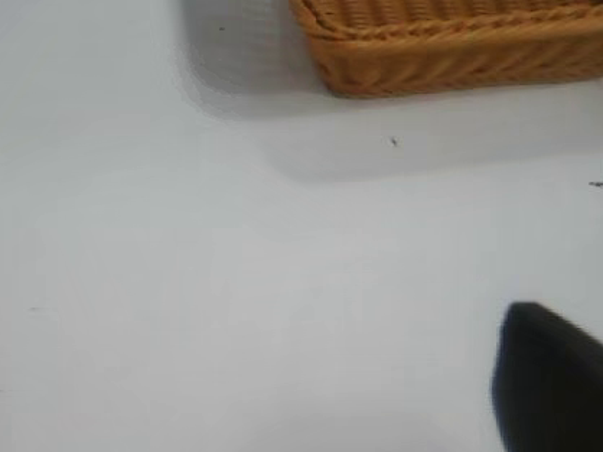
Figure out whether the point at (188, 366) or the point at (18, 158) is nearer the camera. the point at (188, 366)
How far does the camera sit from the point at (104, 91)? 0.430 meters
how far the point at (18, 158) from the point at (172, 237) 0.102 meters
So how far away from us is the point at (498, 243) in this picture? 0.394 meters
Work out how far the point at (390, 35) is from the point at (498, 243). 0.120 meters
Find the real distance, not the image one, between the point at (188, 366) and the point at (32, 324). 0.078 meters
